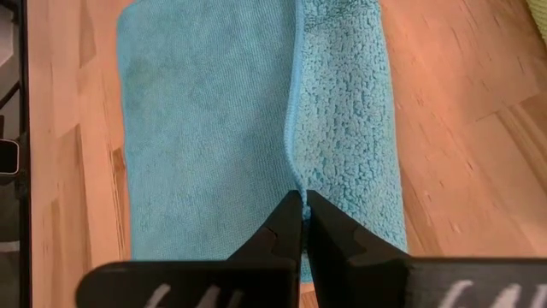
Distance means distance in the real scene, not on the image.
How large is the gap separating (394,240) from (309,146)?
6.7 cm

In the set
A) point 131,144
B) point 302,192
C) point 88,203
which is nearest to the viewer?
point 302,192

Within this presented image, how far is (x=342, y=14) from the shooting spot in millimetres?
169

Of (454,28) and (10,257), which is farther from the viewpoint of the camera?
(10,257)

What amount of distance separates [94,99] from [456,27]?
32.6cm

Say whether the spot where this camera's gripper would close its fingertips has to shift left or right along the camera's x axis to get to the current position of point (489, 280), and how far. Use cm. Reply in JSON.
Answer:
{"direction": "right", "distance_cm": 1.6}

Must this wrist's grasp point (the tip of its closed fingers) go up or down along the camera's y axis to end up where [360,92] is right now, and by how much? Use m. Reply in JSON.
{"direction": "up", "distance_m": 0.054}

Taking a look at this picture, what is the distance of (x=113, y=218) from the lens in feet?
0.82

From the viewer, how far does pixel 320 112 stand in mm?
162

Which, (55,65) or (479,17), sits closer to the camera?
(479,17)

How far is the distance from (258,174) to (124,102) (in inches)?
6.17

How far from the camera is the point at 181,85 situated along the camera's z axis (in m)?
0.22

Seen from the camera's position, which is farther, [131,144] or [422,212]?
[131,144]

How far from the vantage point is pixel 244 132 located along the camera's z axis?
0.627ft

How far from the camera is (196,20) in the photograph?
228 mm

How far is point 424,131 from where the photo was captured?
0.16 m

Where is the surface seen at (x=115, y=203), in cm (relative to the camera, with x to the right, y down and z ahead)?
(-14.8, 4.4, 25.1)

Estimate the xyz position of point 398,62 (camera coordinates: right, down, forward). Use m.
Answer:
(0.073, -0.056, 0.168)

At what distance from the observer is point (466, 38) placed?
15.4 cm

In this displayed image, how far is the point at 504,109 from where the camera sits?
14.2 centimetres

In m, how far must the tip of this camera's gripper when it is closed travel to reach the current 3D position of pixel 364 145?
0.06

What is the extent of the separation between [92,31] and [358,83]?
320mm

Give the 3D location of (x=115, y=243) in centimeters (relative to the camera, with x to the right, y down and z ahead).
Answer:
(-14.3, 7.8, 24.2)

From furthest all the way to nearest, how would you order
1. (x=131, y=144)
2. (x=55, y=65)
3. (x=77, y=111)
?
(x=55, y=65), (x=77, y=111), (x=131, y=144)

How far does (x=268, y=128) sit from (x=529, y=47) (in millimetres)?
147

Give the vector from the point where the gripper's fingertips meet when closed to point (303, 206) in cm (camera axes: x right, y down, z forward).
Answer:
(-0.2, -0.2, -2.0)

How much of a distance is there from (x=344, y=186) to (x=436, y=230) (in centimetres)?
5.3
